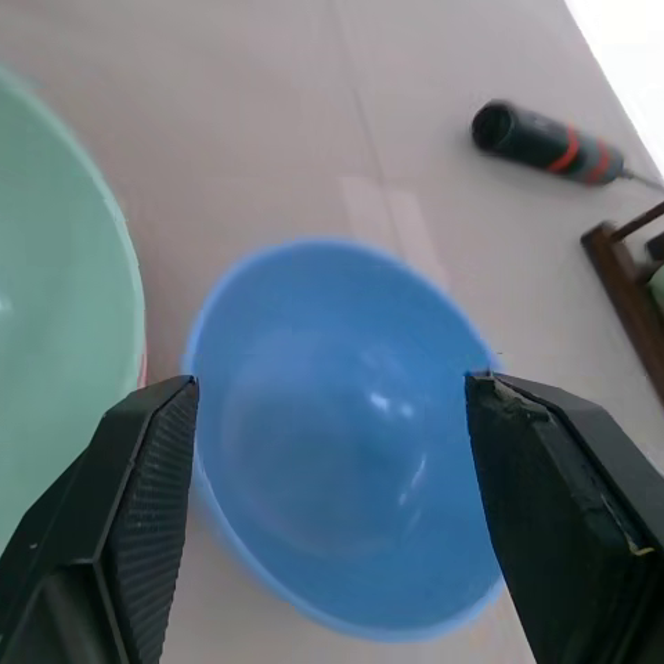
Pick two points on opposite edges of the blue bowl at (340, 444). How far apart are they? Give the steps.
True size ~ 12.2 cm
Endpoints: (335, 240), (345, 632)
Size in the image = sqrt((345 - 335)**2 + (632 - 240)**2) = 392 px
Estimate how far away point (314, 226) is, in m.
0.279
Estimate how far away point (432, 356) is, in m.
0.223
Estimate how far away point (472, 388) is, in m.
0.101
